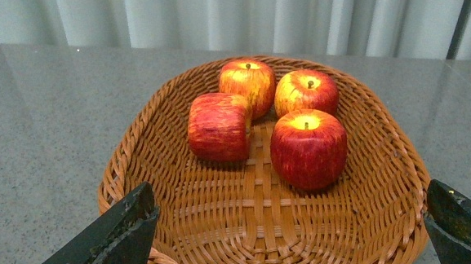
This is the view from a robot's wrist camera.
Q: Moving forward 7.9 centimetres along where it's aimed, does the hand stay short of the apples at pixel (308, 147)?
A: yes
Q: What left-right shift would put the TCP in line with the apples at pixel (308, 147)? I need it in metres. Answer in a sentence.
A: To line the gripper up with the apples at pixel (308, 147), it needs to move 0.03 metres right.
